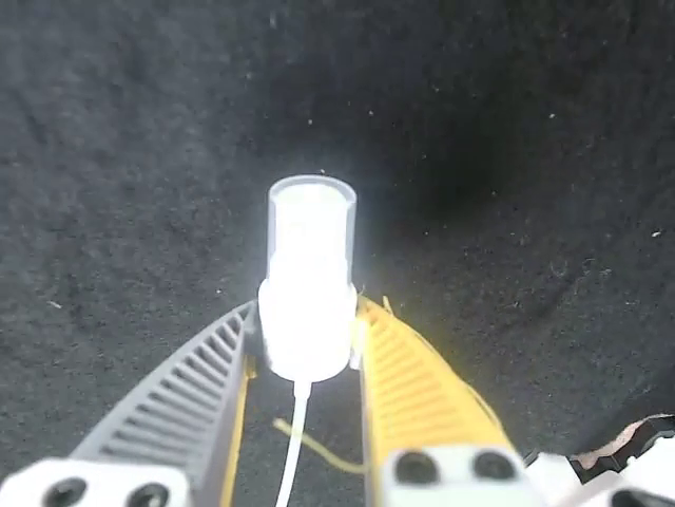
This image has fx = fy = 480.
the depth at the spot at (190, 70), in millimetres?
107
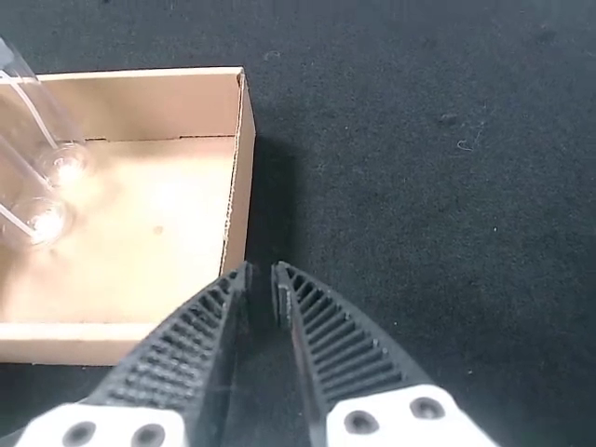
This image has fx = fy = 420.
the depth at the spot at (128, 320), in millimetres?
214
